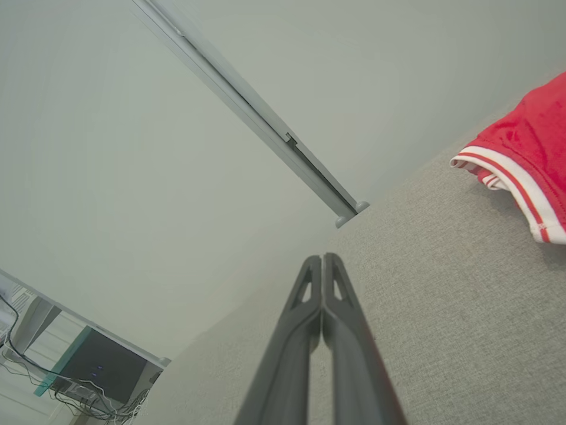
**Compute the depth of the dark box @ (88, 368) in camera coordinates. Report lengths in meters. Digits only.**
1.826

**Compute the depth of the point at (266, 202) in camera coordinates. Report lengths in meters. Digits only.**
0.829

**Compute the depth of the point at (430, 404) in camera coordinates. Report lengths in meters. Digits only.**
0.171

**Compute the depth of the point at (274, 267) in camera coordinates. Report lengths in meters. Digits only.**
0.924

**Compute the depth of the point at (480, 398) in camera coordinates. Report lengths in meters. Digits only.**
0.152

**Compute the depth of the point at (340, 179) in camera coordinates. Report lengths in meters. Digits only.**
0.766

